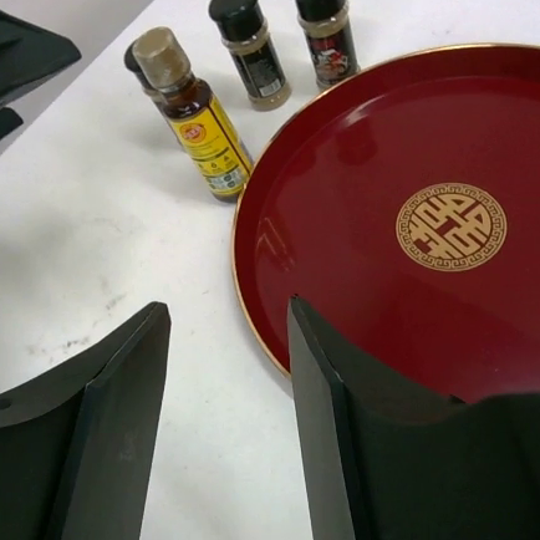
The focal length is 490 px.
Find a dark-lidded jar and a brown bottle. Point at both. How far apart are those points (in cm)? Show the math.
Dark-lidded jar: pixel (234, 8), depth ≈ 37.2 cm
Brown bottle: pixel (198, 120), depth ≈ 34.1 cm
Difference across the image ≈ 9.8 cm
Depth difference = 37.2 - 34.1 = 3.1 cm
Distance = √(difference across the image² + depth difference²) = √(9.8² + 3.1²) = 10.3 cm
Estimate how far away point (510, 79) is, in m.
0.375
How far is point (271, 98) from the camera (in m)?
0.445
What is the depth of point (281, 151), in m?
0.404
